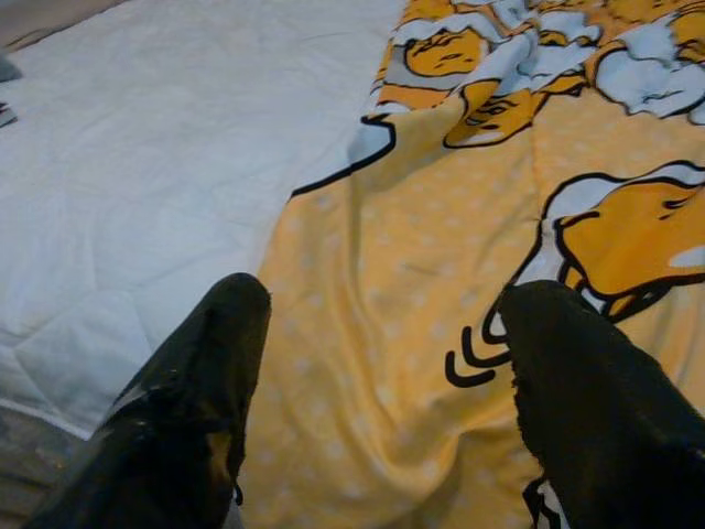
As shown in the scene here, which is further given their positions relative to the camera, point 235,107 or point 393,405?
point 235,107

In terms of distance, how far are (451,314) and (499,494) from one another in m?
0.102

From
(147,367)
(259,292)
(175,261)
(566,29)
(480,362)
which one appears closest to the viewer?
(147,367)

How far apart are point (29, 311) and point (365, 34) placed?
0.576 m

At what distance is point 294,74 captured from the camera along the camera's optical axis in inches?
23.40

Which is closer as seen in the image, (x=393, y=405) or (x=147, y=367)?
(x=147, y=367)

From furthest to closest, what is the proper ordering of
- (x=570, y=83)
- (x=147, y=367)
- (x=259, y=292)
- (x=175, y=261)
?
(x=570, y=83)
(x=175, y=261)
(x=259, y=292)
(x=147, y=367)

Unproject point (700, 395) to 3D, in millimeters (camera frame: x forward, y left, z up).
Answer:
(224, -177, -68)

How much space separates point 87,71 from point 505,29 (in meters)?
0.637

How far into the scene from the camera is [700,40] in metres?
0.497

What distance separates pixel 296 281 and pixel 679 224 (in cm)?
24.7

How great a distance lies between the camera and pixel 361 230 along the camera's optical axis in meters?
0.308

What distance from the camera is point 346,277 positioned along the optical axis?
0.287m

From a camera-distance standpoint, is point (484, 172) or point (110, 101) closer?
point (484, 172)

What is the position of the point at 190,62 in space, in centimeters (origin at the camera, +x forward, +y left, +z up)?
(67.9, 24.5, 30.5)

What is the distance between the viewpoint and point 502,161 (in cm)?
36.8

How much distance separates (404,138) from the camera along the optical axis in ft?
1.163

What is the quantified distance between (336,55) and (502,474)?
22.40 inches

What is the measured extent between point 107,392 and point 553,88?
48.7 cm

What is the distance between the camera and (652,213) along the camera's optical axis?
301 mm

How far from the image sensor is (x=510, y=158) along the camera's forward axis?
1.215 feet

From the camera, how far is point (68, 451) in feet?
1.317

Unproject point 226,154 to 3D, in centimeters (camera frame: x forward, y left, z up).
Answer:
(45.6, 12.7, 10.9)
